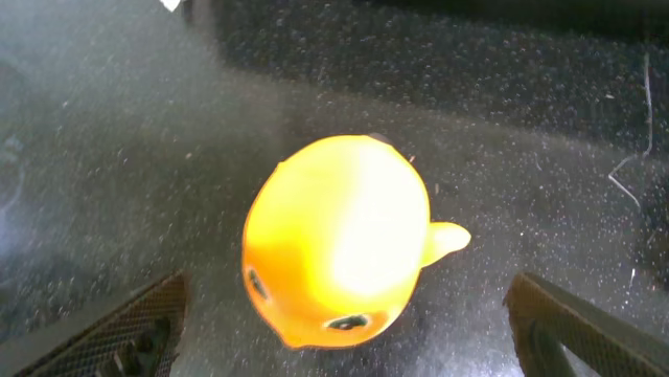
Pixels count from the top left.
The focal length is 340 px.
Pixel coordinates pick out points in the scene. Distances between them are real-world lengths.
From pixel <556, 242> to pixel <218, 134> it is 24.5cm.
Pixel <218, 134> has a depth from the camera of 26.5cm.
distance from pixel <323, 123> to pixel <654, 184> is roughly 21.6cm
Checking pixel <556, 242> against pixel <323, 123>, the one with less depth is pixel <556, 242>.
